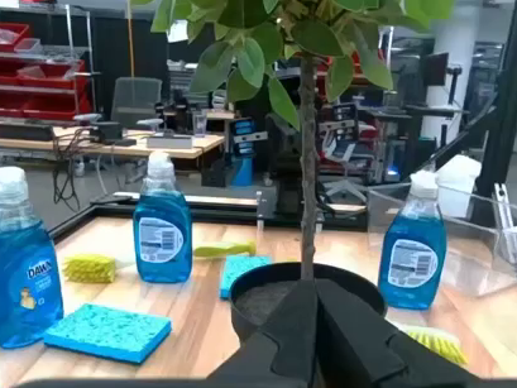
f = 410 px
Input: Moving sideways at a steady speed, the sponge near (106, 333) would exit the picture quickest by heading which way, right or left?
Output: left
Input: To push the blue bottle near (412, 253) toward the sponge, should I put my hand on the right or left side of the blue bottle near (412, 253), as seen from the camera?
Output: right
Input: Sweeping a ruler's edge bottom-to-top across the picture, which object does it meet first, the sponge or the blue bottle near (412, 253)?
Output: the sponge
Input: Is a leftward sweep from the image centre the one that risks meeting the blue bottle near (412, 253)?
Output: no
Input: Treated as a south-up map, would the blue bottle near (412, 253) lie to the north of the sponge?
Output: no
